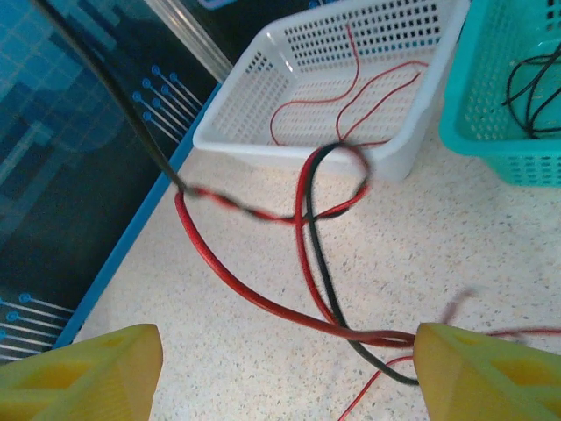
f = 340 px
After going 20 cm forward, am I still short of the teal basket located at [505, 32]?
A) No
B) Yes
B) Yes
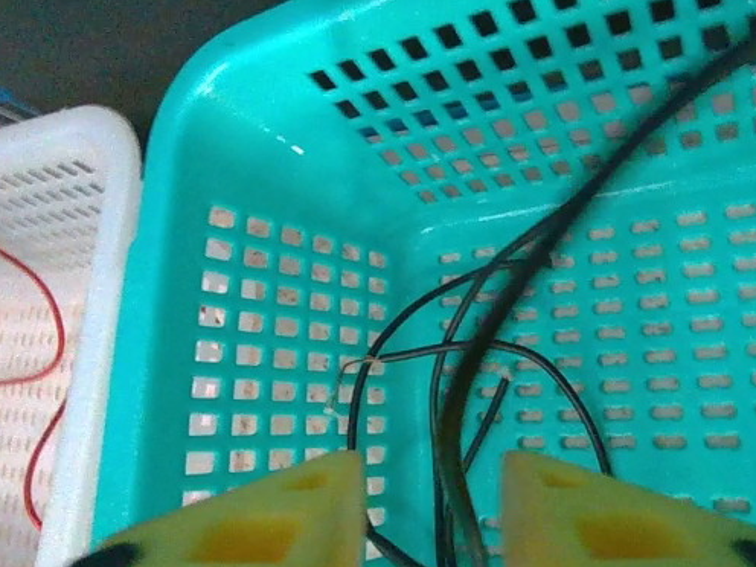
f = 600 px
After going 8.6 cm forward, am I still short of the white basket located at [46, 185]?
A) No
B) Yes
B) Yes
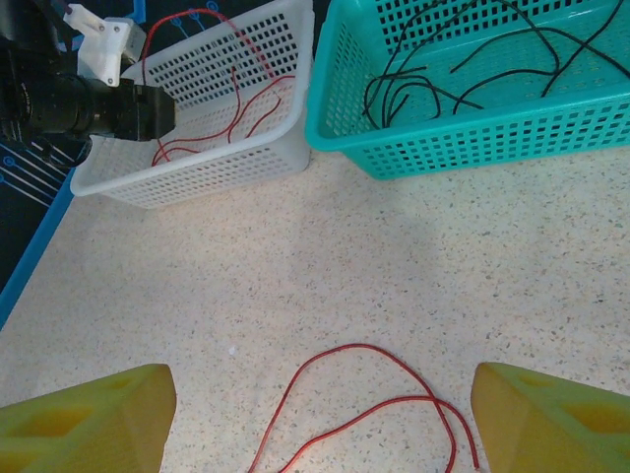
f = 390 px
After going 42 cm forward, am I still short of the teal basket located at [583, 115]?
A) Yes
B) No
B) No
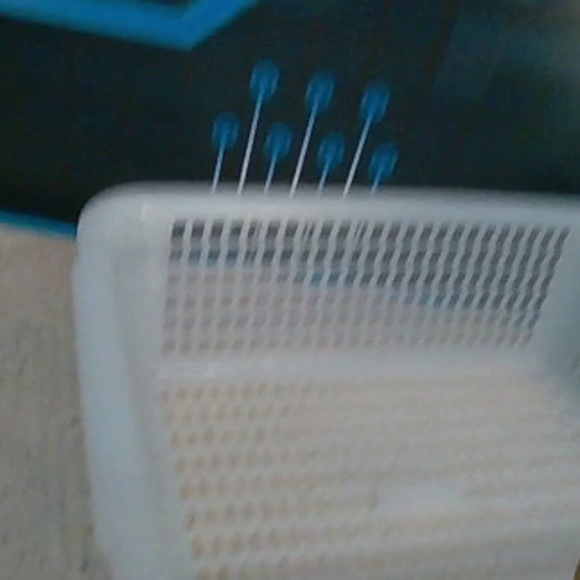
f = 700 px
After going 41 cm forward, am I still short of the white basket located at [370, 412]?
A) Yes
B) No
B) No
